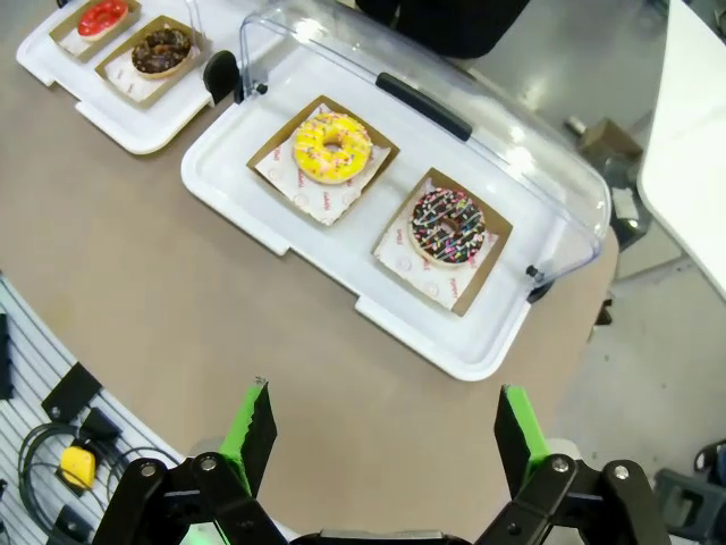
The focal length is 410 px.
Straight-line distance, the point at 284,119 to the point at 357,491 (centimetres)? Looks like 47.2 centimetres.
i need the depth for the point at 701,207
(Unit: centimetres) About 64.3 centimetres.
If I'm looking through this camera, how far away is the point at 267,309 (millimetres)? Close to 461 millimetres.
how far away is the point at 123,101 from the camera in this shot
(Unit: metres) 0.481 metres or so.
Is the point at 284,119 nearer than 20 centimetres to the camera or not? no
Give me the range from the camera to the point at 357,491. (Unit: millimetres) It's 431 millimetres away.
